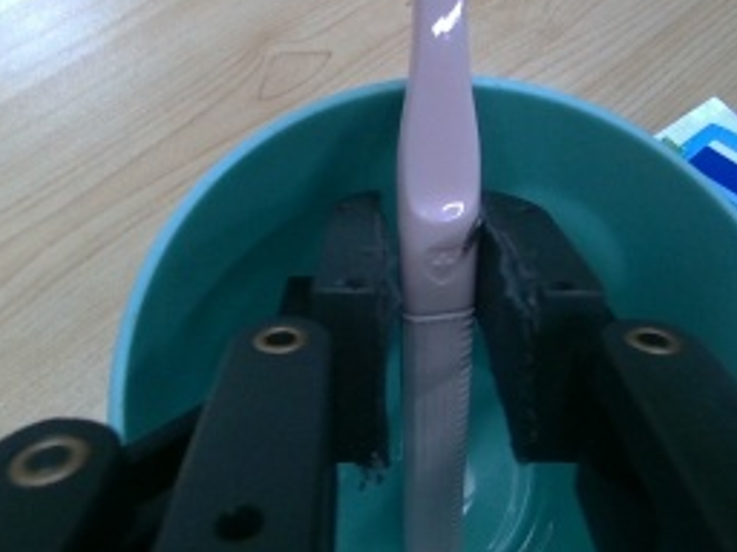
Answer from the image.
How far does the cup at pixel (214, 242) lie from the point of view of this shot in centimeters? 8.0 cm
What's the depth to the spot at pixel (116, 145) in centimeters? 19.9 cm
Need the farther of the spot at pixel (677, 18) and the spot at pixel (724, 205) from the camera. the spot at pixel (677, 18)
